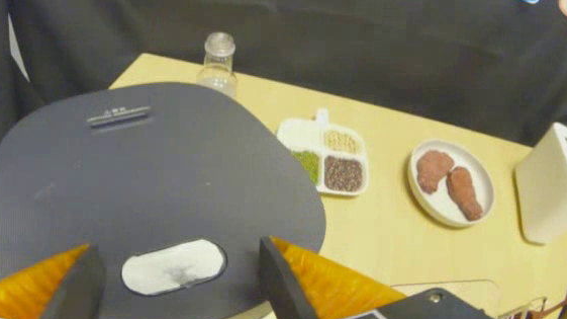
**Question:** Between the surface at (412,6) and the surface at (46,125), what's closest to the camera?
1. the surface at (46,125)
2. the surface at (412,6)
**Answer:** 1.

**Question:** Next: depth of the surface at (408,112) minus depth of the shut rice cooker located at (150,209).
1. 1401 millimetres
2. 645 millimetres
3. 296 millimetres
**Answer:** 2.

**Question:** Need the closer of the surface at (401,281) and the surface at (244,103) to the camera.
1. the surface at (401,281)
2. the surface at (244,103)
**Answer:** 1.

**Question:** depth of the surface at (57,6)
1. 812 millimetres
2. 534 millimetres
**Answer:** 2.

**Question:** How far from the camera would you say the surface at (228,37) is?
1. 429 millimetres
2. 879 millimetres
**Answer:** 1.

